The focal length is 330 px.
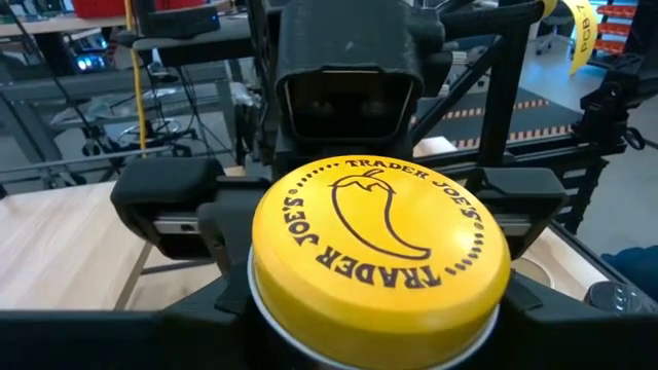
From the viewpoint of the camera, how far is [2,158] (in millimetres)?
2576

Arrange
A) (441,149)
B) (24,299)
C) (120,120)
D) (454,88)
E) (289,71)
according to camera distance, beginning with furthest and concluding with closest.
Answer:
1. (120,120)
2. (441,149)
3. (454,88)
4. (24,299)
5. (289,71)

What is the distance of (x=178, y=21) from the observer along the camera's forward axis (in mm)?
783

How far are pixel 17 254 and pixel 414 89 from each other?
0.366m

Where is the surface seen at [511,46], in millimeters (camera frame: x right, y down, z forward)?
(259, -204, 475)

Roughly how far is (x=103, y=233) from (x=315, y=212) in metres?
0.323

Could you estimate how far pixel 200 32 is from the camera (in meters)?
0.794

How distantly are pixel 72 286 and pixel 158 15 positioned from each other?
75.6 cm

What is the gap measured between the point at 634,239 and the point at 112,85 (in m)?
2.883

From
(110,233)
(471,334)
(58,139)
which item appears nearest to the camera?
(471,334)

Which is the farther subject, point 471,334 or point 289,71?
point 289,71

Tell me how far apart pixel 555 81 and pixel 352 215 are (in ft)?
12.346

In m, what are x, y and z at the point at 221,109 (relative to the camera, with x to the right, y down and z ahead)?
(-0.764, -0.549, 2.304)

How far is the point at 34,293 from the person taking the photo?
0.250m

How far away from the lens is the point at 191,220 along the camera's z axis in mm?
143

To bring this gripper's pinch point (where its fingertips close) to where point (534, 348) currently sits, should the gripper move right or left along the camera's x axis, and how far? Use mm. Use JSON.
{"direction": "right", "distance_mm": 23}

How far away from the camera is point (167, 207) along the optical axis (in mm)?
139

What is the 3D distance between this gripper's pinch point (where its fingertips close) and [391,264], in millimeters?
55

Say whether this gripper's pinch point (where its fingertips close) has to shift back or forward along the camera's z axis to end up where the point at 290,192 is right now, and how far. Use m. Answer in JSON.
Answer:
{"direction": "back", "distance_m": 0.041}

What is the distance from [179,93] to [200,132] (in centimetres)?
43.4

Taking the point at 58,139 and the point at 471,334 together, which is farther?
the point at 58,139

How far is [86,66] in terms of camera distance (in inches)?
85.29

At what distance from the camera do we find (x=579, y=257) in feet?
1.410

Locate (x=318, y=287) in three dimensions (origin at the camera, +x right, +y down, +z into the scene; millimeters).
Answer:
(-2, 16, 53)

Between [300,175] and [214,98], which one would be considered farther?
[214,98]

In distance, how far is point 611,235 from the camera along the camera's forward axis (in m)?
1.489

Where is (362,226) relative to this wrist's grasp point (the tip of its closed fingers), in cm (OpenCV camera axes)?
(-0.4, -1.2, -4.8)
